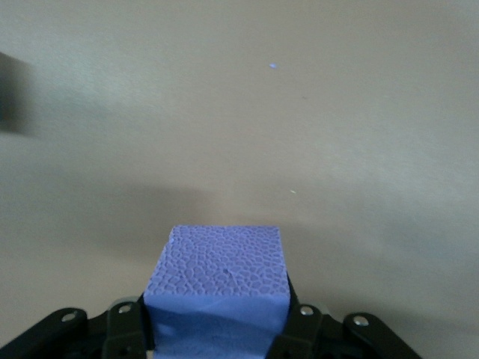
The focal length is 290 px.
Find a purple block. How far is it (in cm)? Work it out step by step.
Position in the image: (217, 292)
Edges: (144, 292), (289, 292)
Apparent size = 289 - 144 = 145 px
Actual size: about 5.8 cm
Depth = focal length * actual size / apparent size = 290 * 5.8 / 145 = 11.6 cm
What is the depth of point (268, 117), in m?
0.265
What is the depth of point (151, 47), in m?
0.254
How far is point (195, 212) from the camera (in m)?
0.275
